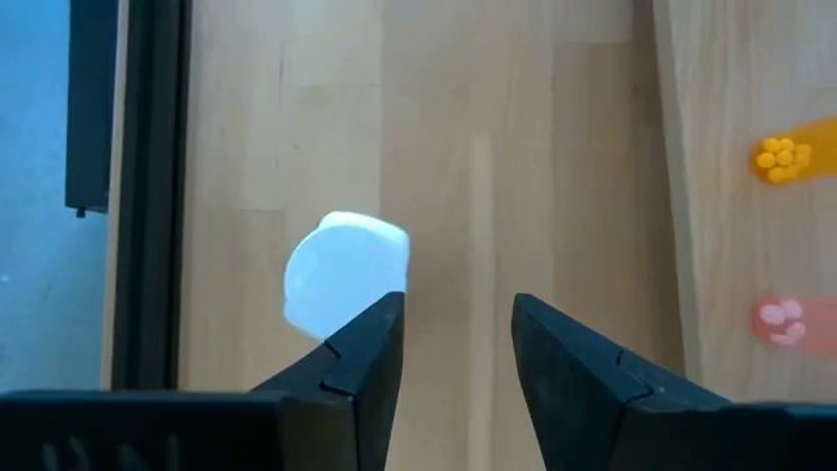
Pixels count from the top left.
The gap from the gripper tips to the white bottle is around 4.5 centimetres.
